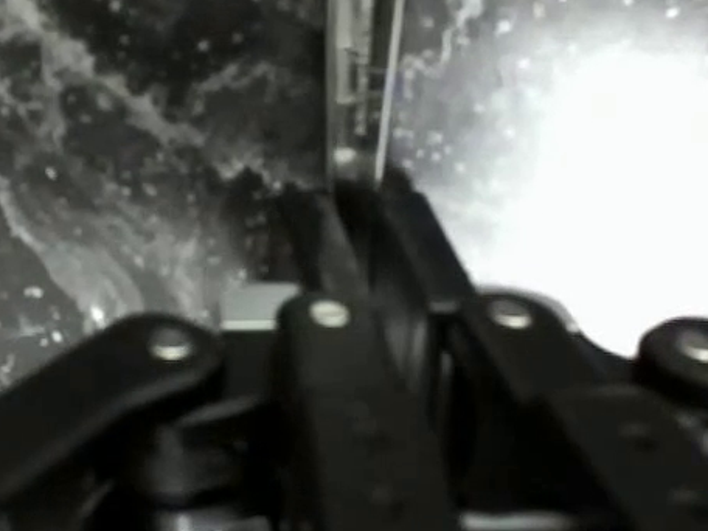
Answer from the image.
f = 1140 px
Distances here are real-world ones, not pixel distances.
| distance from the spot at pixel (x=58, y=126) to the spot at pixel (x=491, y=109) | 6cm |
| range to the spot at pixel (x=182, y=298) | 17cm |
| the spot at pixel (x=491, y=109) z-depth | 17cm |
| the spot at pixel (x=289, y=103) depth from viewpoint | 16cm |
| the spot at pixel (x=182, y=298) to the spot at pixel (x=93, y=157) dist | 3cm |
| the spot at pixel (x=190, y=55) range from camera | 16cm |
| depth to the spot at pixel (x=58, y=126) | 16cm |
